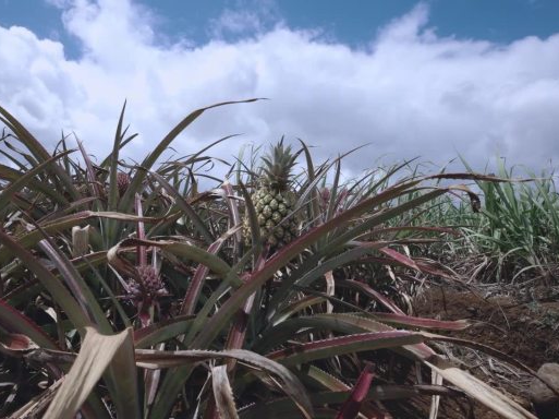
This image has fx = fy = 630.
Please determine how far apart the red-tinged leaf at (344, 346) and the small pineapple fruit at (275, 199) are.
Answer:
About 0.41 meters
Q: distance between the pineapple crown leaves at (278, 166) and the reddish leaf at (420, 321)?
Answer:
About 0.45 meters
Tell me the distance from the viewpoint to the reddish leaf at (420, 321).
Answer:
About 1.24 meters
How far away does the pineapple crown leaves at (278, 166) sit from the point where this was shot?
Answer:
About 1.42 meters
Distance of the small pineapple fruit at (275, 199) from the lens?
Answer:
About 1.38 meters
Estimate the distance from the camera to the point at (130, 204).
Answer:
About 1.71 meters
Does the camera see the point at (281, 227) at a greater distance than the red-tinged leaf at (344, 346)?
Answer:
Yes
